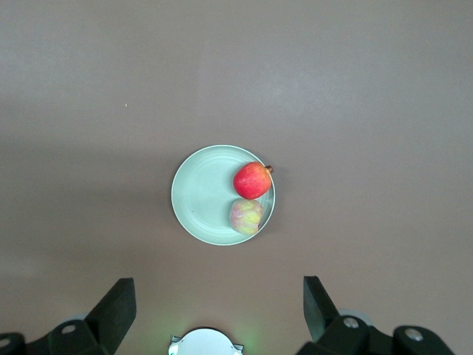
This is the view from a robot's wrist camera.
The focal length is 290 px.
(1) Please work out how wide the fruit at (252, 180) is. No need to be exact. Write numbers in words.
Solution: Eight centimetres.
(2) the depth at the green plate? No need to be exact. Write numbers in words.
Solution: Sixty-four centimetres.
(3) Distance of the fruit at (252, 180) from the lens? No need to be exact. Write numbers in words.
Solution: Fifty-five centimetres.
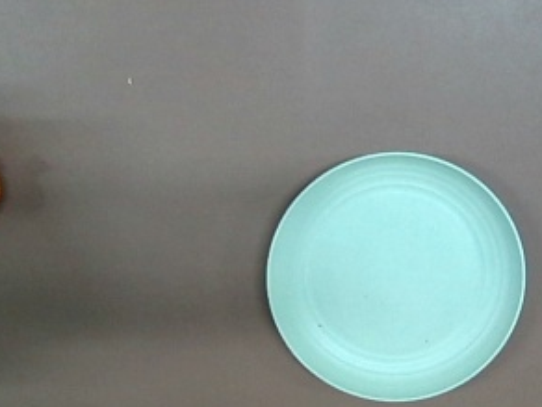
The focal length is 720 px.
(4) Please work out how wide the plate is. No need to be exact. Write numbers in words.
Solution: Twenty-two centimetres.
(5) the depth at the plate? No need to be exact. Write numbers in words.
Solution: Sixty-four centimetres.
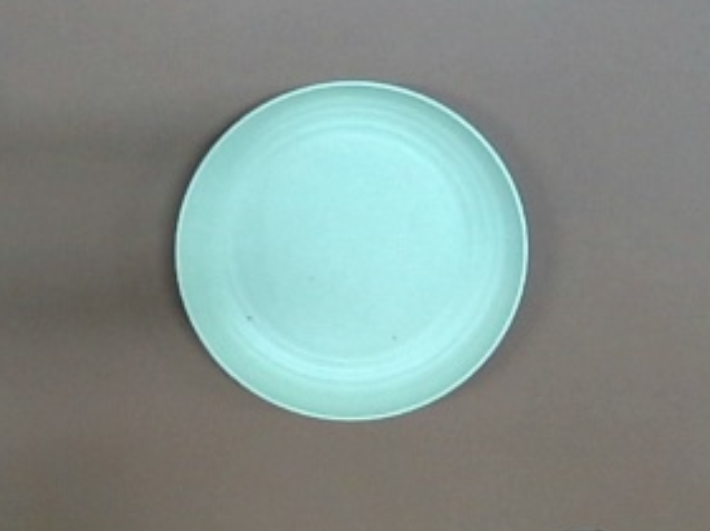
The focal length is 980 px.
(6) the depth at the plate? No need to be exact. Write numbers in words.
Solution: Sixty-four centimetres.
